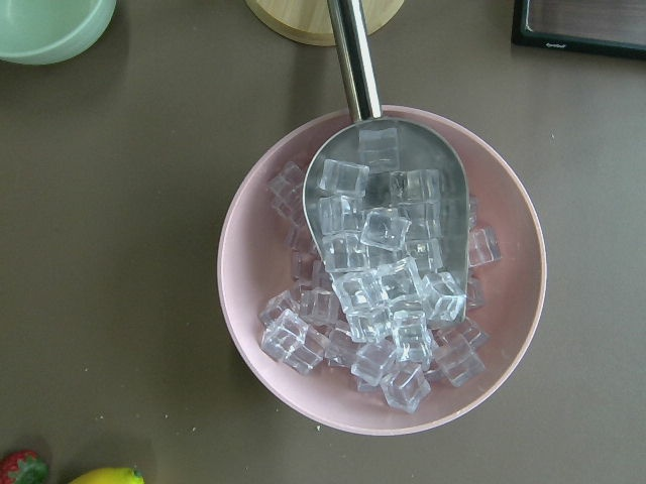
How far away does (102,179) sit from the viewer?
379mm

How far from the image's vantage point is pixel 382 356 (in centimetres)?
29.6

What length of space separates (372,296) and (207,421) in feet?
0.597

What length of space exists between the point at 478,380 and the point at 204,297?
0.214m

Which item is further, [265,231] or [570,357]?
[570,357]

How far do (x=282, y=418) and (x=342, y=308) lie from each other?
13.3cm

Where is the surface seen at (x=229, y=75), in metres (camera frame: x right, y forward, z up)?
(-0.078, 0.385, 0.137)

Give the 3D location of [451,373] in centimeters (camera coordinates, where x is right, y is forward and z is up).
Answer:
(8.2, 30.2, -8.6)

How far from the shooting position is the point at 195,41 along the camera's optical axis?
15.20 inches

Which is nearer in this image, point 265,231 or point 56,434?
point 265,231

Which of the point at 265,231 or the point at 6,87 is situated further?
the point at 6,87

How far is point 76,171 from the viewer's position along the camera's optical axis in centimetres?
37.9

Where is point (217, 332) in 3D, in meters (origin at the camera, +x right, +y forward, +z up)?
(-0.085, 0.374, -0.074)

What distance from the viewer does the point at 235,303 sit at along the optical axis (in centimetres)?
29.1

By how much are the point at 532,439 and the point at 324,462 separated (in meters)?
0.168

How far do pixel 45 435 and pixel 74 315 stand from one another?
0.316 feet

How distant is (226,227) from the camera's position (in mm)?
280

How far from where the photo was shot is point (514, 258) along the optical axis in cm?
31.1

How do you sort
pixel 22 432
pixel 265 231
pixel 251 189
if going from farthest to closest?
pixel 22 432 > pixel 265 231 > pixel 251 189

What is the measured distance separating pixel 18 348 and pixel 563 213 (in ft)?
1.487

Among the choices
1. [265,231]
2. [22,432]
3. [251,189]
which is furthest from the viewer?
[22,432]

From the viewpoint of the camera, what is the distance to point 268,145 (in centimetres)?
38.3

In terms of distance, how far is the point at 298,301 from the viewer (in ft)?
1.100
